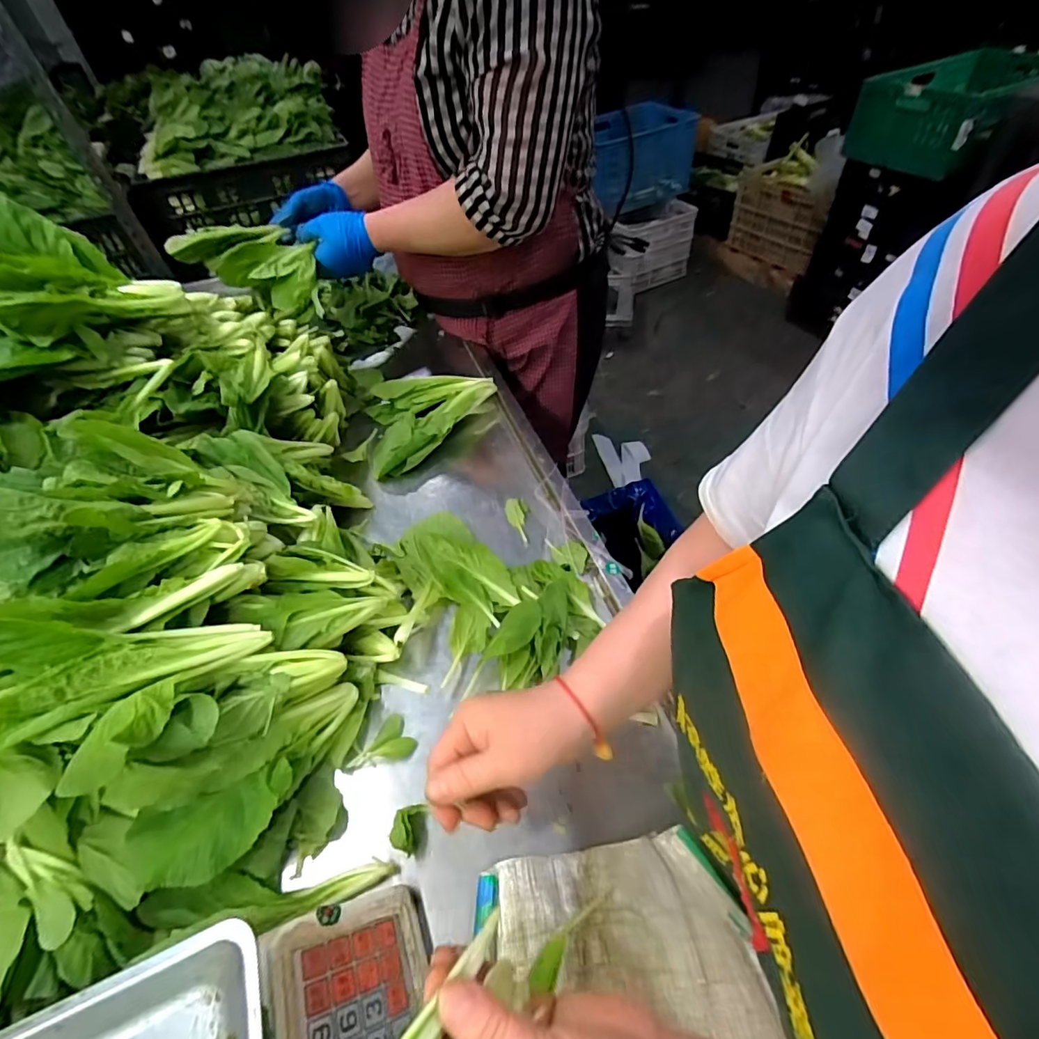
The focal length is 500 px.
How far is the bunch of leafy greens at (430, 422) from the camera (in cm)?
73.3
